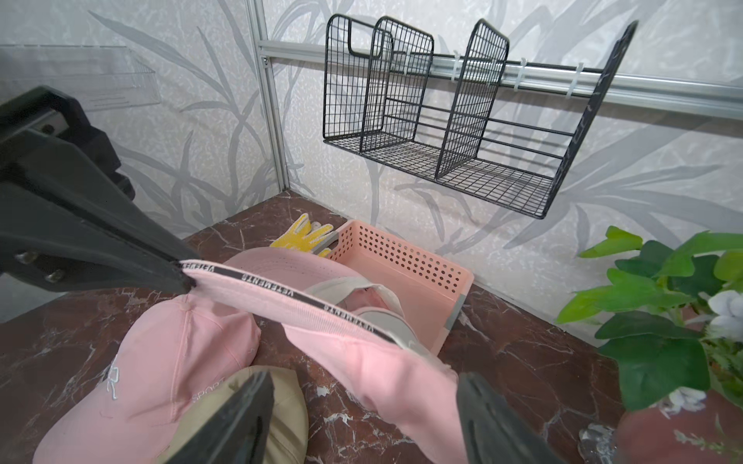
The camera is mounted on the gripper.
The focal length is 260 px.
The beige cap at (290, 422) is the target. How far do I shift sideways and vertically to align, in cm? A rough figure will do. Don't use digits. nine centimetres to the left and twenty-six centimetres down
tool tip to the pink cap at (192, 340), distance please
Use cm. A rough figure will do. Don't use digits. thirty-six centimetres
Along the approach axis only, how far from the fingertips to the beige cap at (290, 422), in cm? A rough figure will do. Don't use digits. thirteen centimetres
